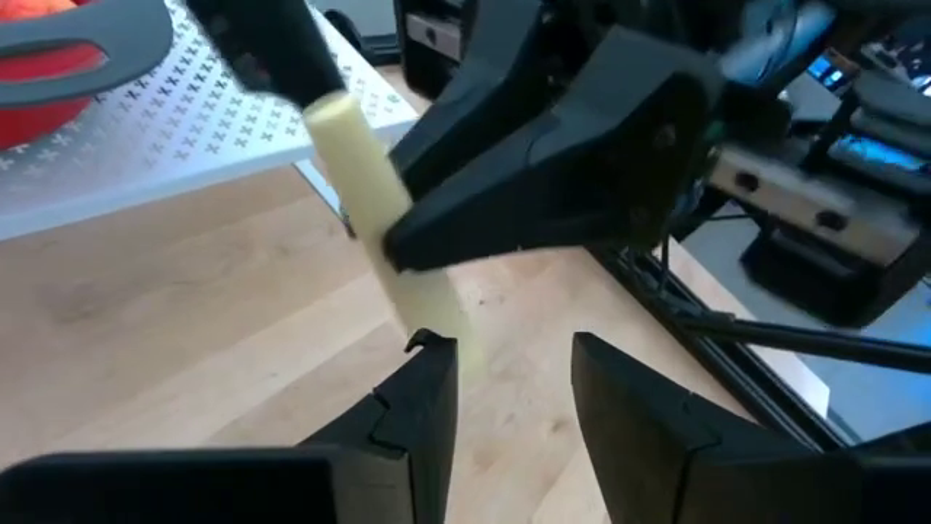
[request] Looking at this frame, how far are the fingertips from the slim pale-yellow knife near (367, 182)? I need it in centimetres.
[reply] about 5.0 cm
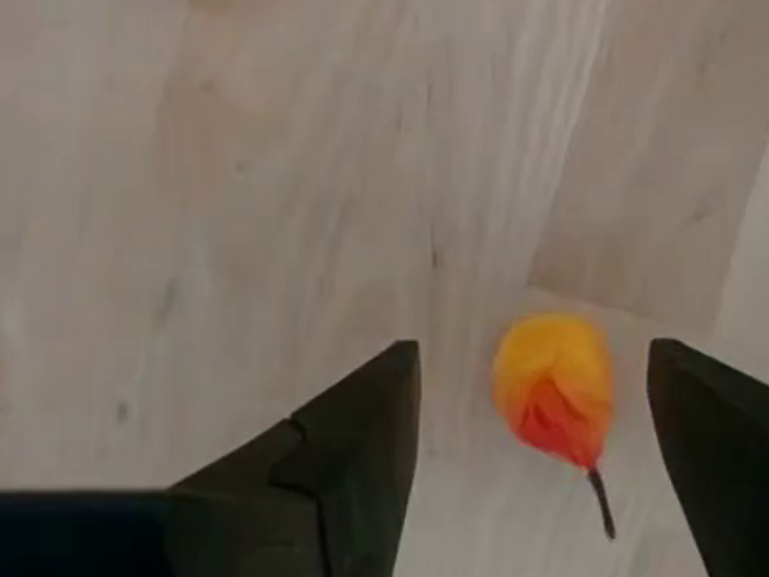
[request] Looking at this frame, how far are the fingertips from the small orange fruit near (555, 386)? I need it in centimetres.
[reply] about 1.8 cm
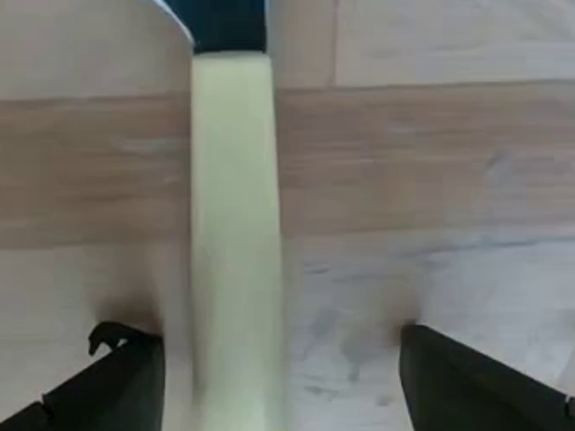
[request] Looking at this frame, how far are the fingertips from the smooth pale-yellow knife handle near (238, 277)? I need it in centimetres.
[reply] about 2.8 cm
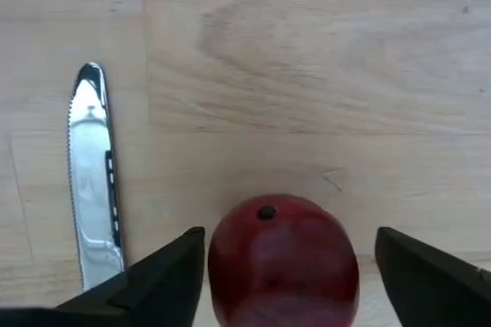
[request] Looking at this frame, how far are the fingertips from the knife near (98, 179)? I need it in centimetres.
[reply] about 7.1 cm
